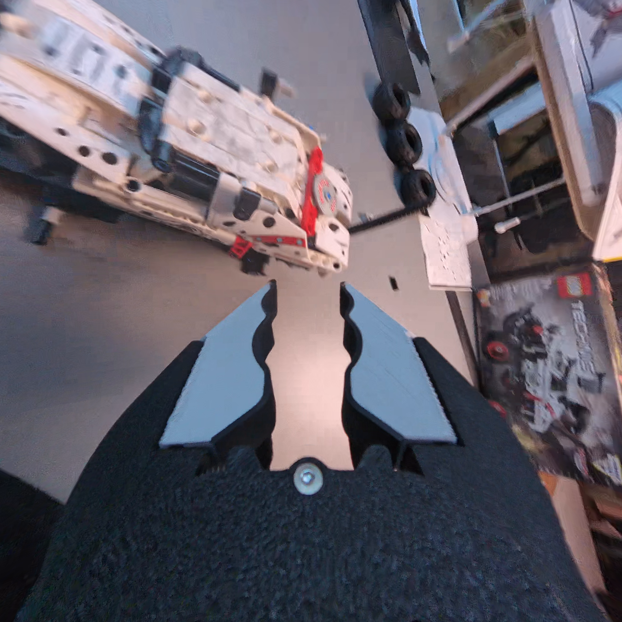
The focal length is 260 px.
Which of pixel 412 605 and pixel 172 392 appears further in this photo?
pixel 172 392

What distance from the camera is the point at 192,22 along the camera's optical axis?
20.3 cm

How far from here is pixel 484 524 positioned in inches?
1.80

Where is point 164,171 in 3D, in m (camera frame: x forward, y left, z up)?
(0.100, 0.056, 0.053)

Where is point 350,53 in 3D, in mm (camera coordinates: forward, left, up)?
(324, -48, 319)

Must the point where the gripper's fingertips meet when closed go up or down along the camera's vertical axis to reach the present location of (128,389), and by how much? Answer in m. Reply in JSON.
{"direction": "down", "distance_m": 0.059}

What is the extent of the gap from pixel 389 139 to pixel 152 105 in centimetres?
31.6

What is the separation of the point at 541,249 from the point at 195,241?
2294 millimetres

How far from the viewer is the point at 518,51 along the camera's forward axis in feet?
5.568

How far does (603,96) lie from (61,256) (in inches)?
17.99

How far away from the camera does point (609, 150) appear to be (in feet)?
0.848

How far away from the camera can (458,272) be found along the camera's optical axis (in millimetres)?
400

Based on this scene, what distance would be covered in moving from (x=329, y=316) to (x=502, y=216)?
3308 millimetres

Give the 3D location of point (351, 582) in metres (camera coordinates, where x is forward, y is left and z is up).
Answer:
(0.040, -0.006, -0.041)

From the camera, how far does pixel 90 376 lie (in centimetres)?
13.7

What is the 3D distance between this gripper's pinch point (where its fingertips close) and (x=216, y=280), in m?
0.074

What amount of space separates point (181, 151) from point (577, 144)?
1.260ft

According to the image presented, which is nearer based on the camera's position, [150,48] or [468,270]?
[150,48]

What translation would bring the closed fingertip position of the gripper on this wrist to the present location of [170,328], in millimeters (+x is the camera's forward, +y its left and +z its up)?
(10, 87, -25)

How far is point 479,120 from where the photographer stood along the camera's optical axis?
9.128 ft

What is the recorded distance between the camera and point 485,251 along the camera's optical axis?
2.093 m

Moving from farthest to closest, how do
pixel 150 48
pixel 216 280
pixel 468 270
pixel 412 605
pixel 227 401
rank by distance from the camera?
pixel 468 270 > pixel 216 280 > pixel 150 48 > pixel 227 401 > pixel 412 605

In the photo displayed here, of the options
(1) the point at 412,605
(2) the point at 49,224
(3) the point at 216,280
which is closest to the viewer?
(1) the point at 412,605

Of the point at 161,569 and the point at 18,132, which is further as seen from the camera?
the point at 18,132

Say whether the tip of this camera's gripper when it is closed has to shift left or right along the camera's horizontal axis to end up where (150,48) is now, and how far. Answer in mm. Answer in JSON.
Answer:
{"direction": "left", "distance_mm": 67}

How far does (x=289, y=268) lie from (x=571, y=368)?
0.376 meters

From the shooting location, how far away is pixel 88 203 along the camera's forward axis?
137 millimetres
